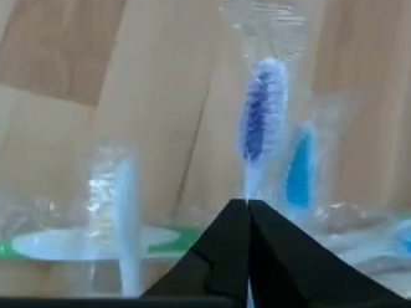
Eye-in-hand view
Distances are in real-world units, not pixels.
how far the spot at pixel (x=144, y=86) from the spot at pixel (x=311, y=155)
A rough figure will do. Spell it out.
eight centimetres

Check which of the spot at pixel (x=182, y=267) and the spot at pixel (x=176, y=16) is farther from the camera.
the spot at pixel (x=176, y=16)

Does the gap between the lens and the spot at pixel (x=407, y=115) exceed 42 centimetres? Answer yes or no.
no

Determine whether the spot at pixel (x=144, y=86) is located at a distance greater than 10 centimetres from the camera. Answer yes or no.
yes

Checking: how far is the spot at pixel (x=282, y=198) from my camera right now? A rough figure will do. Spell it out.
seventeen centimetres

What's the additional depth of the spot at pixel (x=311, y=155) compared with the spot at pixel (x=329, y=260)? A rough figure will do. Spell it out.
ten centimetres

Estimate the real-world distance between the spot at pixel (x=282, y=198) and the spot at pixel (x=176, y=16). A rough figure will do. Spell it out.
nine centimetres

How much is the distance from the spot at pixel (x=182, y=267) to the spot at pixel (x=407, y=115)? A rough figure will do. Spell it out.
fifteen centimetres

